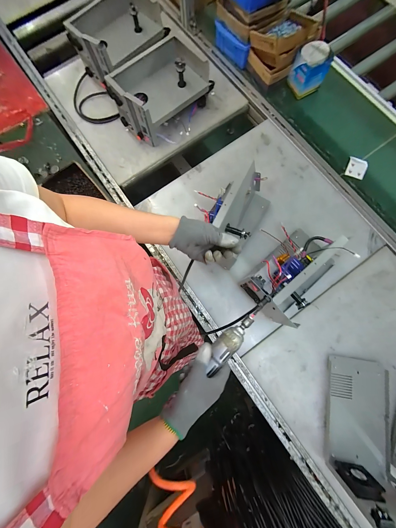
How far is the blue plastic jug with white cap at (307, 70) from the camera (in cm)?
70.9
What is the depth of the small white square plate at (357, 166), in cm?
69.3
